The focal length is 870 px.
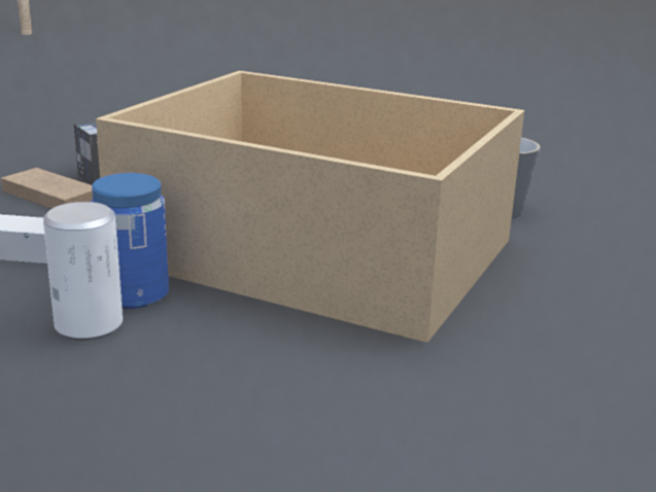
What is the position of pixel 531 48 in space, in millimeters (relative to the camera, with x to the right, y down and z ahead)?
(556, -538, 2368)

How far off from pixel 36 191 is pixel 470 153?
61.5 cm

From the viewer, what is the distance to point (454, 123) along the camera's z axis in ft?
3.541

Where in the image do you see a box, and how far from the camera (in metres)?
(46, 187), 1.180 metres

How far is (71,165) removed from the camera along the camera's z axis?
1.337 metres

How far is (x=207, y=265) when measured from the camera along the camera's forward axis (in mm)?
954

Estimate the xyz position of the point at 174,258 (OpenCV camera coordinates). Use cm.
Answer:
(-17.2, 1.4, 97.2)

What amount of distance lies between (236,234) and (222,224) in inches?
0.71

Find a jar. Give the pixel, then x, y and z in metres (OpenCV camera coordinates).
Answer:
(137, 235), at (-0.192, -0.011, 0.873)

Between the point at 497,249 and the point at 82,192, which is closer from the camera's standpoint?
the point at 497,249

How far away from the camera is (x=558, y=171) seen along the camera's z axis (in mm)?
1381

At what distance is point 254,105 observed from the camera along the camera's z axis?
3.936ft

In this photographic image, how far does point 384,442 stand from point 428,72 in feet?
4.801

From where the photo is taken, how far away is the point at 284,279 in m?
0.914

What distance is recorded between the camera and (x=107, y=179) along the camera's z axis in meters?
0.896

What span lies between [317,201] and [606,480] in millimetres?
371

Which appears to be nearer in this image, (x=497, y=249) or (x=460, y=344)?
(x=460, y=344)

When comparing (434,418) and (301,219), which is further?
(301,219)

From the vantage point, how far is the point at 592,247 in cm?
109.8

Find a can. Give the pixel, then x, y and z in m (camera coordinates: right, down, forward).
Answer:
(83, 270), at (-0.229, 0.023, 0.813)
